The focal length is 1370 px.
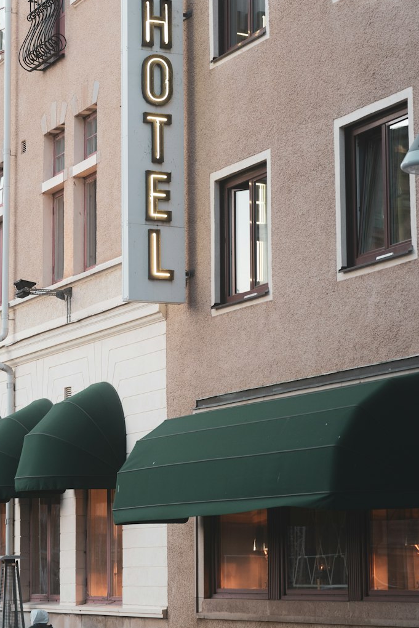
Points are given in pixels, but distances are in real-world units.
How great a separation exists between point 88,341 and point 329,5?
7.43 metres

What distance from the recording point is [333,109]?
15609 mm

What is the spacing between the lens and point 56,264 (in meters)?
23.0

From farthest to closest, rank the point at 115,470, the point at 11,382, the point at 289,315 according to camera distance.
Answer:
the point at 11,382, the point at 115,470, the point at 289,315

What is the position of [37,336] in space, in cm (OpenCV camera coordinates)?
(-286, 38, 2276)

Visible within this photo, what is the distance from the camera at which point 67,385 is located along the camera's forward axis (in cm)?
2176

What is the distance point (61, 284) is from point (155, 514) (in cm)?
642

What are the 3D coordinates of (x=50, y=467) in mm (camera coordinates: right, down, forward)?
(-2234, 2163, 19407)

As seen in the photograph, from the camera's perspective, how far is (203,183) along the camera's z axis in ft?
59.7

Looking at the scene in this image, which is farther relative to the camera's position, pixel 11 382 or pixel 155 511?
pixel 11 382

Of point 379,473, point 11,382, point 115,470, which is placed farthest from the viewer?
point 11,382

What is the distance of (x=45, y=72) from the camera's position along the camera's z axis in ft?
76.7

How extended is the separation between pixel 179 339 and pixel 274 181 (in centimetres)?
293

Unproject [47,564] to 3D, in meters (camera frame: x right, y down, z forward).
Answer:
(-2.65, 4.10, 22.59)

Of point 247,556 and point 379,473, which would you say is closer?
point 379,473

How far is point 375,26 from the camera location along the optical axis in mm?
14993

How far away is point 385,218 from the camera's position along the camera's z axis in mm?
14936

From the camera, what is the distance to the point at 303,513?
16239 mm

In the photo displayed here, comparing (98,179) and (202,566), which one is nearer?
(202,566)

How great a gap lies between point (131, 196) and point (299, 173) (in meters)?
2.73

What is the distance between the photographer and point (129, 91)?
59.3ft

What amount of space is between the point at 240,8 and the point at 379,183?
13.6 feet

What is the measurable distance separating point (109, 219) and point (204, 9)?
3816mm
